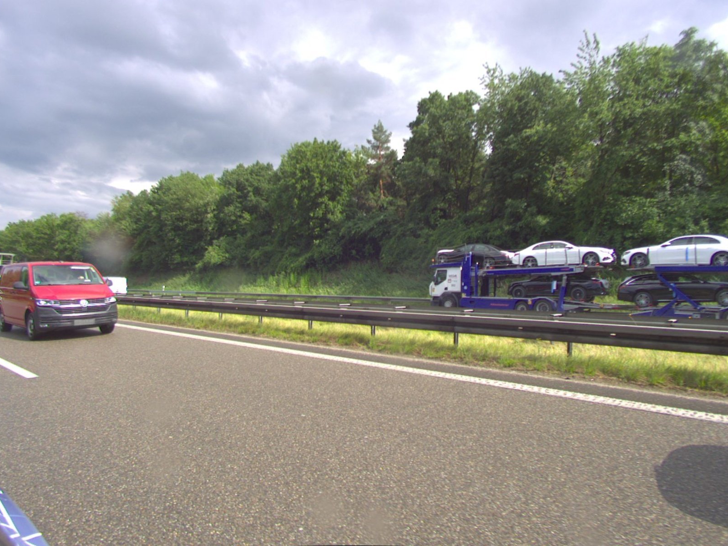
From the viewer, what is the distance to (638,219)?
29867 millimetres

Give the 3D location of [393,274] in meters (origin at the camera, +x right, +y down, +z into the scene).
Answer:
(2.73, 0.10, 42.38)

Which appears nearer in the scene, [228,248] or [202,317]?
[202,317]

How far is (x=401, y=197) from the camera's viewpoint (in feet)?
201

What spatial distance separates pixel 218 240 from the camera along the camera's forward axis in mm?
66215

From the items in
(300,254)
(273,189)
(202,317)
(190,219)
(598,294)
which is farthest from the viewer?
(190,219)

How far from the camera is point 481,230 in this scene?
3599cm

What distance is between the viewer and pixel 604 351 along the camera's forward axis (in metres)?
7.40

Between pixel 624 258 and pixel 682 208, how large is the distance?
1096 centimetres

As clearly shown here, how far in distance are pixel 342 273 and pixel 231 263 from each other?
787 inches

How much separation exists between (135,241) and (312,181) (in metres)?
43.7

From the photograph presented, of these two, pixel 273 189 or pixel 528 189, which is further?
pixel 273 189

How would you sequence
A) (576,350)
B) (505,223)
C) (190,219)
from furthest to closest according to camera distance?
(190,219)
(505,223)
(576,350)

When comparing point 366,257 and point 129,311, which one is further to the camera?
point 366,257

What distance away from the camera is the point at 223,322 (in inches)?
489

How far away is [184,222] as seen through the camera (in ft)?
216

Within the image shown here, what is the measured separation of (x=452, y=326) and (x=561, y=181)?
147ft

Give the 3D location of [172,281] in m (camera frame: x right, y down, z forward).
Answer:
(-28.24, 1.28, 66.27)

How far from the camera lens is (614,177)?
30.2 meters

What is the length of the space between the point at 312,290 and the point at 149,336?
110ft

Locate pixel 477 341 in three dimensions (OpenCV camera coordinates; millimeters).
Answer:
(2297, 1349, 9307)

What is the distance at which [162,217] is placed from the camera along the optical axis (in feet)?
219

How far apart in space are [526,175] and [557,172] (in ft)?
54.6
